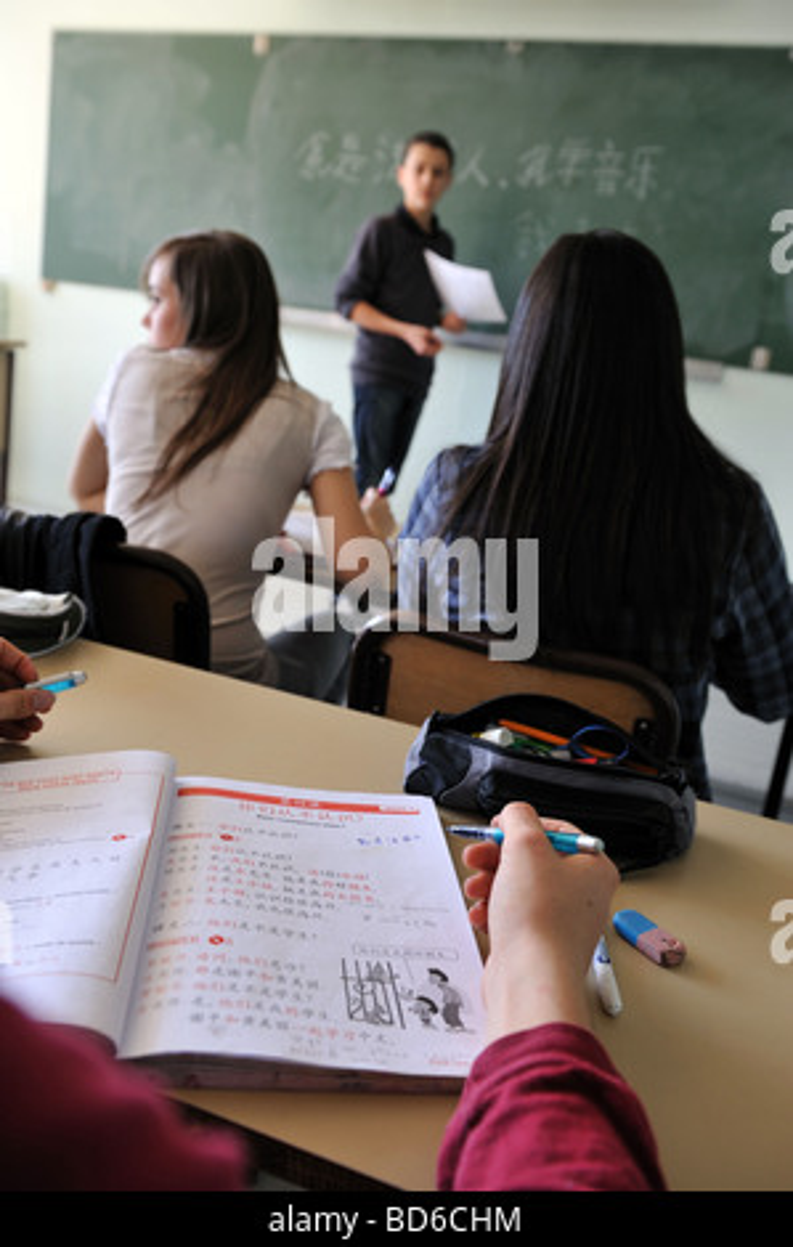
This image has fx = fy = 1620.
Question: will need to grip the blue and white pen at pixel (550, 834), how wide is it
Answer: 0.3 in

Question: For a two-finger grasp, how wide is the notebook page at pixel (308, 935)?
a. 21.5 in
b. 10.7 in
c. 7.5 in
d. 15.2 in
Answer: c

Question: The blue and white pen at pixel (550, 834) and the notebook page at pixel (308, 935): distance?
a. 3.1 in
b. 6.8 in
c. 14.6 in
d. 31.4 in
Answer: b

